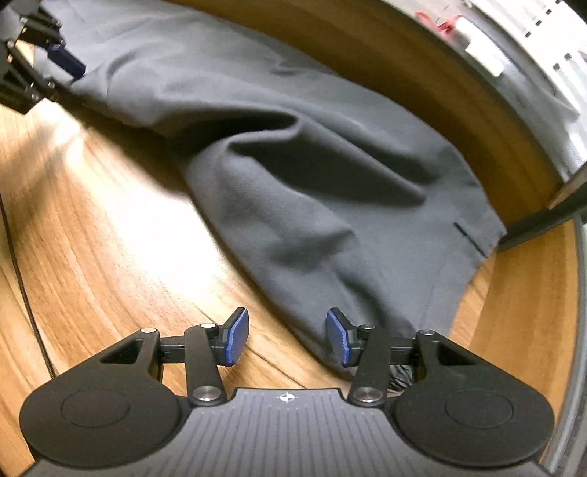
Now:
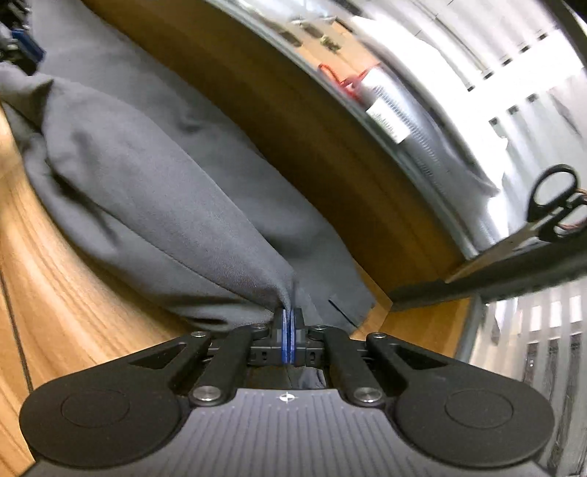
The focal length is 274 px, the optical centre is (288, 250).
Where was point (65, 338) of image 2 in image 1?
[163, 287]
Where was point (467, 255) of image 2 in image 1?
[563, 178]
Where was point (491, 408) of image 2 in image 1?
on the gripper
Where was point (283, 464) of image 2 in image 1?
on the gripper
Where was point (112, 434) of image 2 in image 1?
on the gripper
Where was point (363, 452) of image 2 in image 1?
on the gripper
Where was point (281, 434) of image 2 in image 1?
on the gripper
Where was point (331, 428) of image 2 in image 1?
on the gripper
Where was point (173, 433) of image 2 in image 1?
on the gripper
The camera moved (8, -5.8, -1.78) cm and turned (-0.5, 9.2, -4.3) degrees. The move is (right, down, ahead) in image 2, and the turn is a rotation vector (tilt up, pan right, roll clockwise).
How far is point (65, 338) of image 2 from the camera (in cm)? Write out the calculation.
Match in image 1: (163, 287)
Lens distortion: too large to triangulate
Estimated depth ≈ 16.1 cm
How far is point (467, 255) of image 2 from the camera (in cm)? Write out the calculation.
Match in image 1: (563, 178)
Lens distortion: too large to triangulate
Estimated depth ≈ 21.4 cm
